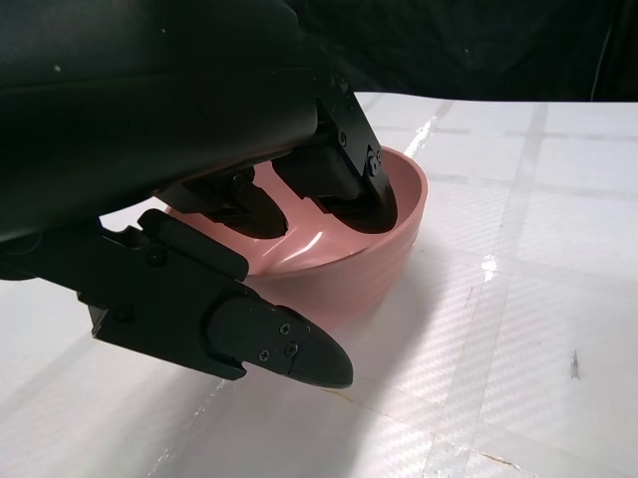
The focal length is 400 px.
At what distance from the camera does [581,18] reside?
0.550 m

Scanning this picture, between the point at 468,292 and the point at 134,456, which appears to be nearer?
the point at 134,456

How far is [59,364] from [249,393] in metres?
0.108

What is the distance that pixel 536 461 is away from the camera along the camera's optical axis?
131 millimetres

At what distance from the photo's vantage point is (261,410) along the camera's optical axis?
164 millimetres

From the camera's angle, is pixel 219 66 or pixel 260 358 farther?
pixel 260 358

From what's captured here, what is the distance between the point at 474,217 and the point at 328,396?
0.501 ft

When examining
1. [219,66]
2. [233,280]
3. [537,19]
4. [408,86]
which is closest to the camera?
[219,66]

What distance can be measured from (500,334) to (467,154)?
18.7 centimetres

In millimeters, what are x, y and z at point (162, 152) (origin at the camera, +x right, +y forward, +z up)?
(-26, 63, 14)

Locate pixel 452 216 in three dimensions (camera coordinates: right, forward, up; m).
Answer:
(0.083, 0.259, 0.015)

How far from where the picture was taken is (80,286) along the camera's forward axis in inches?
2.91

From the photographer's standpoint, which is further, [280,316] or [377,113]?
[377,113]

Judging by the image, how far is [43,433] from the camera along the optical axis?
0.555 feet

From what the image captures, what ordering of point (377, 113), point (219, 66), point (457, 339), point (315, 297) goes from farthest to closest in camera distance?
point (377, 113) → point (457, 339) → point (315, 297) → point (219, 66)

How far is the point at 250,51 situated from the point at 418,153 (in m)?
0.277

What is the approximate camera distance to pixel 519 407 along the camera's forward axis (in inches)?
5.80

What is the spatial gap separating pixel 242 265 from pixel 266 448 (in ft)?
0.280

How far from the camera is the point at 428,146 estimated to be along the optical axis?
1.127 feet

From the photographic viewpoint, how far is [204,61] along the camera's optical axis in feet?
0.219

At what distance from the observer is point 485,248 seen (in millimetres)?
227

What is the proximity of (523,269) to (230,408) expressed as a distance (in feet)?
0.530

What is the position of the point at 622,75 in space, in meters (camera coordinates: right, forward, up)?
(0.429, 0.564, 0.237)
